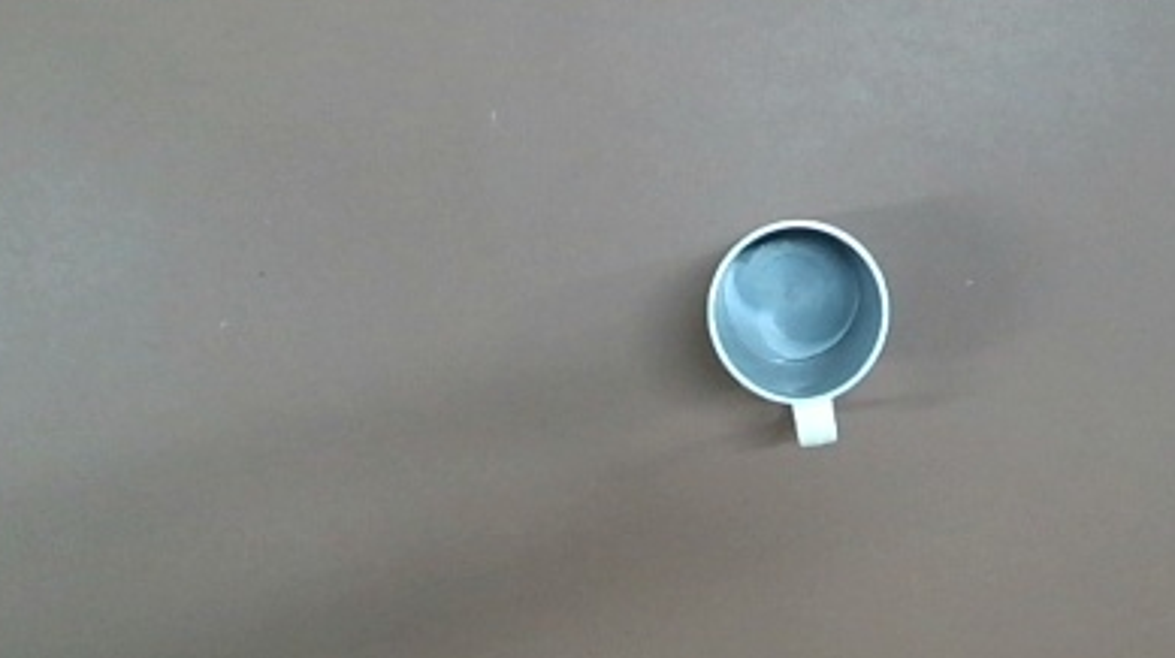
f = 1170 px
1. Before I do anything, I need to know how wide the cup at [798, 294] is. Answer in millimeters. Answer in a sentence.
For the cup at [798, 294], the width is 95 millimeters.
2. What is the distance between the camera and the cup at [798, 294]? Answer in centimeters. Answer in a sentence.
Looking through the camera, the cup at [798, 294] is about 61.4 centimeters away.
